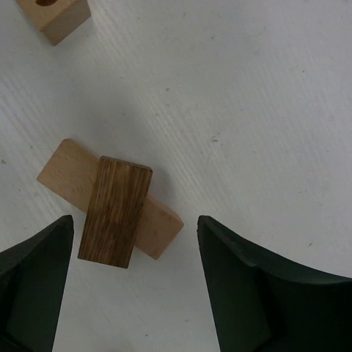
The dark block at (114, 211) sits 1.7cm from the gripper's fingertips.
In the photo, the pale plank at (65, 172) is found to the left of the gripper.
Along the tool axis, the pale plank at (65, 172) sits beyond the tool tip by 3.0cm.
